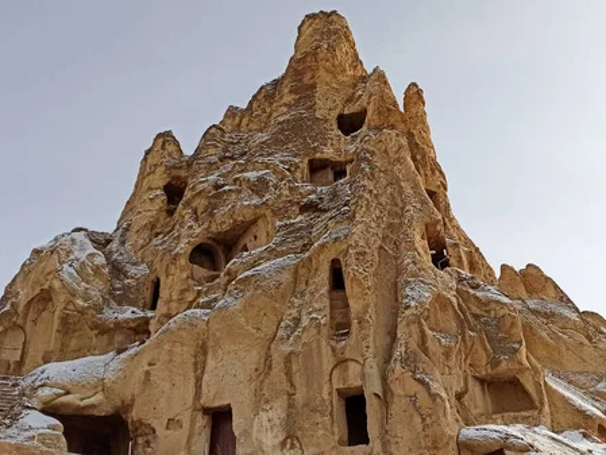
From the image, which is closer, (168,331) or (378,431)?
(378,431)

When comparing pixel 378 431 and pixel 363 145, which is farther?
pixel 363 145

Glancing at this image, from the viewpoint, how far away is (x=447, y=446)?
567 inches

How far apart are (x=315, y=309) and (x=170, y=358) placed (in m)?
4.28

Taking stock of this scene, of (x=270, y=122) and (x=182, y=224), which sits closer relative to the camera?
(x=182, y=224)

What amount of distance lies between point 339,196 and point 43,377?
1081 cm

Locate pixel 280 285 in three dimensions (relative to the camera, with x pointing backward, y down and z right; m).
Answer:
(-18.64, 1.63, -0.64)

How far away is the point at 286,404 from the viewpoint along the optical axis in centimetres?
1630

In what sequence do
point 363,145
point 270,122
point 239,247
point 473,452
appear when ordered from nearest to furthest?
point 473,452, point 363,145, point 239,247, point 270,122

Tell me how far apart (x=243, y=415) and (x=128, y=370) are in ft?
12.1

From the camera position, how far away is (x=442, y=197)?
26514 millimetres

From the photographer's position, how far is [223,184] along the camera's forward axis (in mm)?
26842

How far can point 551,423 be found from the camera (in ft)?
57.4

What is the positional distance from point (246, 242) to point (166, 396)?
8.43m

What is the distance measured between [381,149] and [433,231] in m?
3.26

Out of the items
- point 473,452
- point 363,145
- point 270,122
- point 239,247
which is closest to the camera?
point 473,452

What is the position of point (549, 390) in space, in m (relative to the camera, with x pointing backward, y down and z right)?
(-18.29, 4.56, 6.89)

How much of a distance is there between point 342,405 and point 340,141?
588 inches

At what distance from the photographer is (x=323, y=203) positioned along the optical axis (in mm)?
23067

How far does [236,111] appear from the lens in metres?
35.5

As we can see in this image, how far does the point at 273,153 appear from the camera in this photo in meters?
28.2

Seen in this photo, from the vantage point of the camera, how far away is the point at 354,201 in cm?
1948

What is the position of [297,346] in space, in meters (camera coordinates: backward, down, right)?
(-16.94, 3.03, -0.14)
